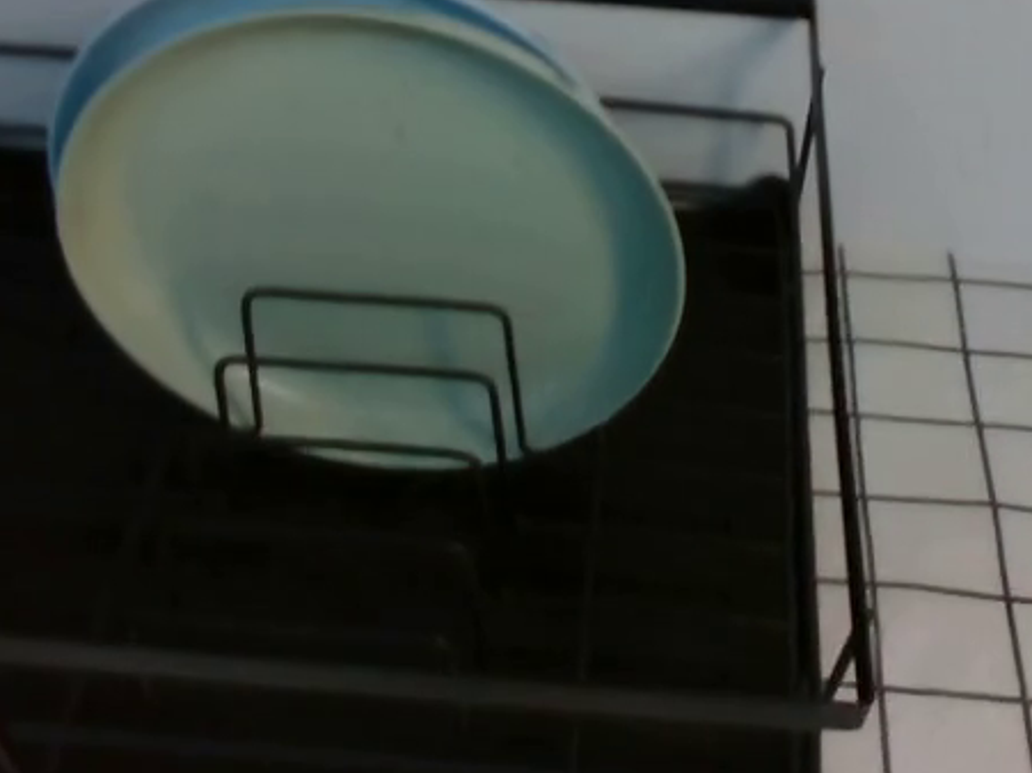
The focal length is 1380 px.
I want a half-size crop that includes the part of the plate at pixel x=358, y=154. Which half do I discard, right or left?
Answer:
Right
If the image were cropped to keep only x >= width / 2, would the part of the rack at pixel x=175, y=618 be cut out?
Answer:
Yes
